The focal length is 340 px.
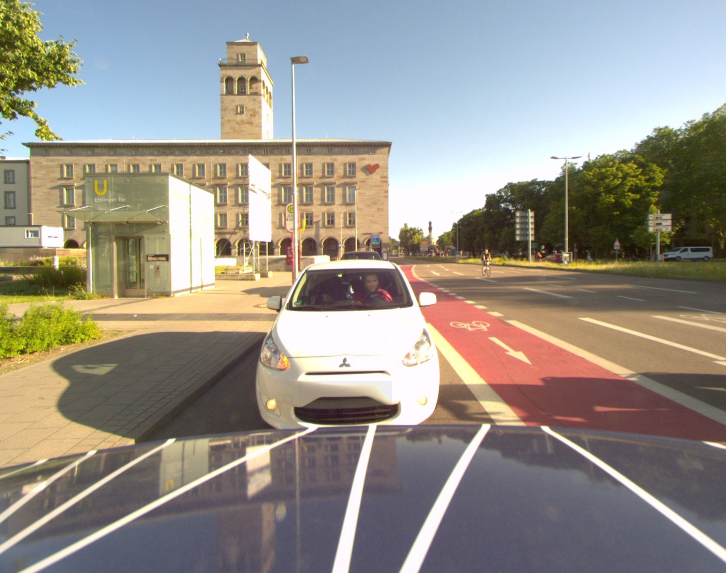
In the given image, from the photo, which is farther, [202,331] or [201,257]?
[201,257]

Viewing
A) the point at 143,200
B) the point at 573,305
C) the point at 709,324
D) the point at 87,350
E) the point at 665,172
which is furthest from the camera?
the point at 665,172

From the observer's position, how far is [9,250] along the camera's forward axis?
4405 centimetres

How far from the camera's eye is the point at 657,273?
620 inches

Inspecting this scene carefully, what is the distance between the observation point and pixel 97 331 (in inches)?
283

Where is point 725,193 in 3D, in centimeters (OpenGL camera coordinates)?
(5441, 1399, -4746)

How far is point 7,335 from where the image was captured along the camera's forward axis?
19.9ft

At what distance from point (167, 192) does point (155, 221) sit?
1.07 metres

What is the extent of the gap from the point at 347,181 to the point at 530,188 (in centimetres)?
4223

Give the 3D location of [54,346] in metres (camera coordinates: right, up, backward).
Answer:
(-4.91, -0.93, -5.62)

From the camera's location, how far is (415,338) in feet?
10.3

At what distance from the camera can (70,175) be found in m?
57.3

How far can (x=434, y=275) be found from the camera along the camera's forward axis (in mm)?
23070

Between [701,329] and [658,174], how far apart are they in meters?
57.8

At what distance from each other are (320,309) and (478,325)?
4.26 metres

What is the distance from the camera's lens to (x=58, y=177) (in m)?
55.2

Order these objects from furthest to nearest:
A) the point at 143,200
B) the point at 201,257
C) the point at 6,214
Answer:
the point at 6,214 → the point at 201,257 → the point at 143,200

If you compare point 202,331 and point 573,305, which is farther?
point 573,305

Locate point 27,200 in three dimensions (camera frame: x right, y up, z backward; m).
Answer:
(-58.30, 15.16, -59.21)

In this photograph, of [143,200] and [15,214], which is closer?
[143,200]

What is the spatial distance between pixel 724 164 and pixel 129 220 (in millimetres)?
74553

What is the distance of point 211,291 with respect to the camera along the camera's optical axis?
14.3m

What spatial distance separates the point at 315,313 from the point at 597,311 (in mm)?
7650
